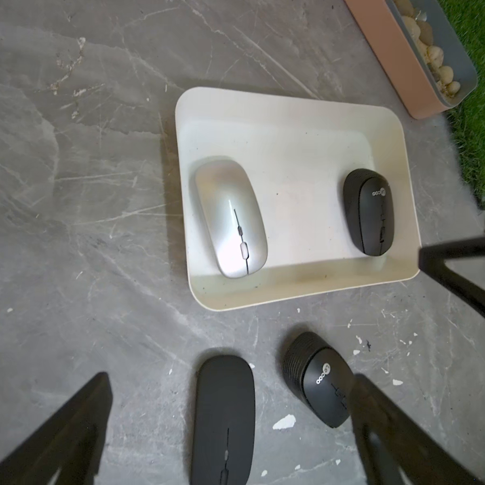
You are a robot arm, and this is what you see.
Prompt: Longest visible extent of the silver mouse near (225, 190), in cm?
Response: 11 cm

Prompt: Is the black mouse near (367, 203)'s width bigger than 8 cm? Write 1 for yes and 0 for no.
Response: 0

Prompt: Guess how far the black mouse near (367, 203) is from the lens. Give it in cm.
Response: 31 cm

